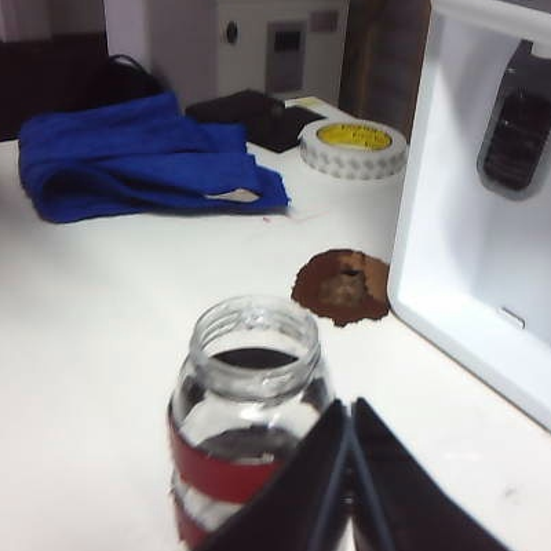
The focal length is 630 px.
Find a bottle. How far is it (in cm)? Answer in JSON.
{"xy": [251, 393], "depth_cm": 20.2}
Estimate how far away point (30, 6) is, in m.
3.191
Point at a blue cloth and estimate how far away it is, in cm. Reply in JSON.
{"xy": [131, 156], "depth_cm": 54.9}
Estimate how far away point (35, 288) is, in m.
0.427
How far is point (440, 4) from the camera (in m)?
0.306
